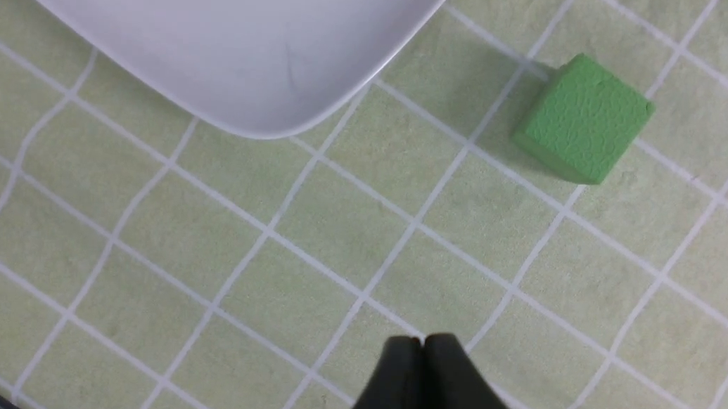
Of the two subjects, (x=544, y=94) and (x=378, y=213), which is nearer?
(x=544, y=94)

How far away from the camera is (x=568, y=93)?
0.229m

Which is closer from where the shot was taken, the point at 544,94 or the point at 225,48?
the point at 544,94

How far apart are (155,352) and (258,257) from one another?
2.32 inches

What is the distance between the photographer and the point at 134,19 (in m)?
0.265

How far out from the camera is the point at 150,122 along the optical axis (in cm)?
27.0

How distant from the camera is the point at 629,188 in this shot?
10.34 inches

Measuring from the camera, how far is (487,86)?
0.264 meters

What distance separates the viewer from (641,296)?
0.263 meters

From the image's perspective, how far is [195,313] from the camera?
270mm

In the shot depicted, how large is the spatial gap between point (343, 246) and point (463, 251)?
0.050 m

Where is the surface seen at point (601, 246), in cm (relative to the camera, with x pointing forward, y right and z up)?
(26.3, 10.0, -1.8)

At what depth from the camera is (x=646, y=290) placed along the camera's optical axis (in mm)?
263

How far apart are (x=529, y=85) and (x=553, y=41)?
20 millimetres

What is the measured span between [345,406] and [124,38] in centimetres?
17.6

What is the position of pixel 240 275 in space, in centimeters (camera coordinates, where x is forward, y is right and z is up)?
(26.9, -5.1, -3.0)

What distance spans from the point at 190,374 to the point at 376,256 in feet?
0.302

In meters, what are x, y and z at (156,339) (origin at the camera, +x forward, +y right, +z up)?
(0.271, -0.087, -0.057)

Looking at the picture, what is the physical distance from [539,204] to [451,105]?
0.055 metres

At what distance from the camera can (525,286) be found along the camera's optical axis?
0.265m
